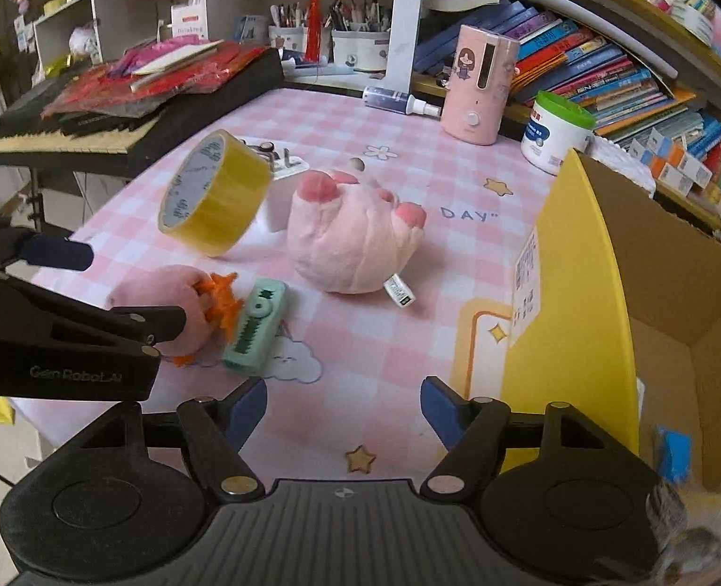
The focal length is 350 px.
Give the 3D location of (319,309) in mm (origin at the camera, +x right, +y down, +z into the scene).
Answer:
(-27, 11, 232)

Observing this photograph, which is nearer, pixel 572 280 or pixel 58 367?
pixel 58 367

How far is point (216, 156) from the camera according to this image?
0.830ft

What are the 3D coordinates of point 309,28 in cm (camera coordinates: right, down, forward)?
(-7.3, -41.4, 43.3)

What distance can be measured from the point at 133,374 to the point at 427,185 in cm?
32.1

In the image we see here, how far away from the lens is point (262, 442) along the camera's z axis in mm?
171

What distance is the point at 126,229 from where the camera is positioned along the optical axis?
0.876 feet

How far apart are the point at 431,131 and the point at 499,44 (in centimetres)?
16.0

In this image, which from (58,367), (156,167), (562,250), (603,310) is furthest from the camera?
(156,167)

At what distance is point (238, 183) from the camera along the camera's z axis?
0.704ft

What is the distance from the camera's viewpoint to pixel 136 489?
0.05 meters

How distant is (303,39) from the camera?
0.60 m

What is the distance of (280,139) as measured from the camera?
390 millimetres

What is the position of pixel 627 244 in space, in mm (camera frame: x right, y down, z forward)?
(211, -39, 217)

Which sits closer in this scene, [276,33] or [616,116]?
[616,116]

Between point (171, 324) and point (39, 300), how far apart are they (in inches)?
2.79

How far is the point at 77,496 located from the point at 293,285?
20.9cm

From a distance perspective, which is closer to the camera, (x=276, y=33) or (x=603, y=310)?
(x=603, y=310)

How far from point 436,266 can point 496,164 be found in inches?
9.00

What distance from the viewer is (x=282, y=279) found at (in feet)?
0.81

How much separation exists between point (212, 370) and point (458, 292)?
178mm

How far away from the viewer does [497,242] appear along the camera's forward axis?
299 mm

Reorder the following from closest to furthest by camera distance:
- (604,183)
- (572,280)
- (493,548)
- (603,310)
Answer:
(493,548)
(603,310)
(572,280)
(604,183)
